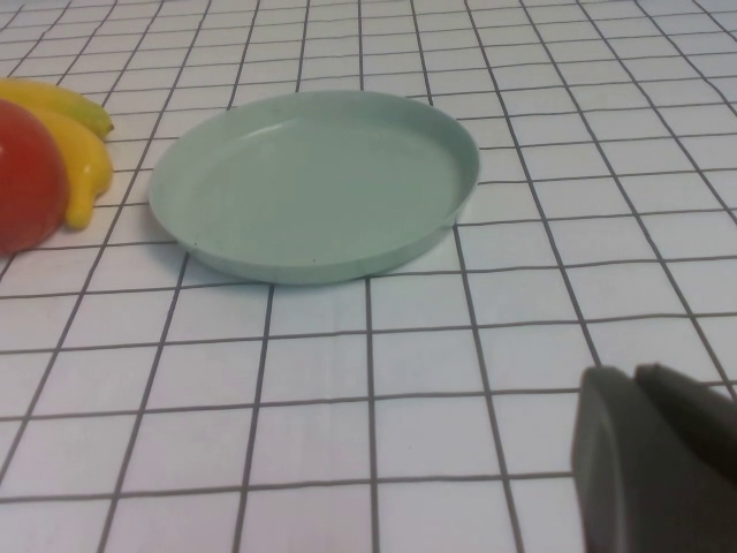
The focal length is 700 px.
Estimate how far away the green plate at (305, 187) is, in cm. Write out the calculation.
True span ≈ 18.2 cm
Edges: (150, 187), (473, 187)
Span in the image = 473 − 150 = 323 px
Distance = focal length × true span / span in the image = 700 × 18.2 / 323 = 39.4 cm
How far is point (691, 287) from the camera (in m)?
0.336
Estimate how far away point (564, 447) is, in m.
0.268
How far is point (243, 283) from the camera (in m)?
0.351
